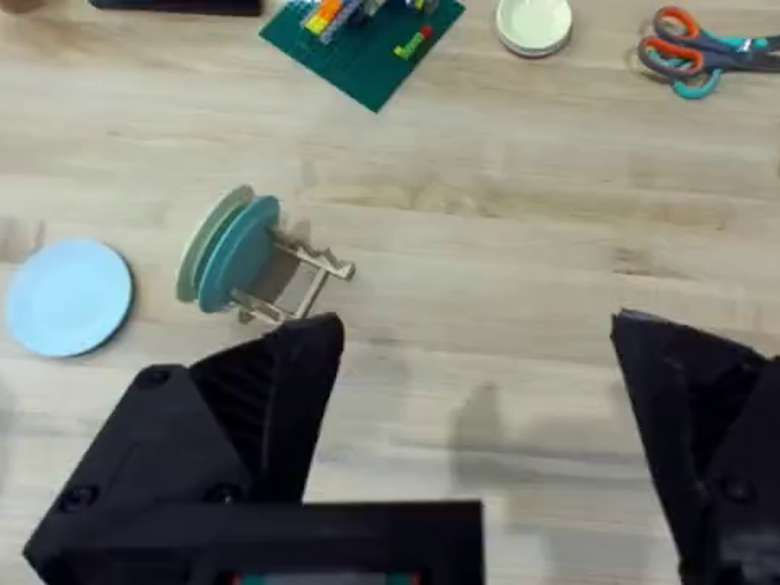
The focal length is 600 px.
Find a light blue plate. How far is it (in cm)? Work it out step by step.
Position in the image: (70, 290)
Edges: (7, 298), (132, 298)
Size in the image = 132 − 7 = 125 px
Actual size ≈ 12.1 cm
Distance = focal length × actual size / size in the image = 600 × 12.1 / 125 = 58.1 cm
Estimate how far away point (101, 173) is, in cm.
60.3
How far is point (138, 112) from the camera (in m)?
0.62
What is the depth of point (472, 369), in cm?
55.5
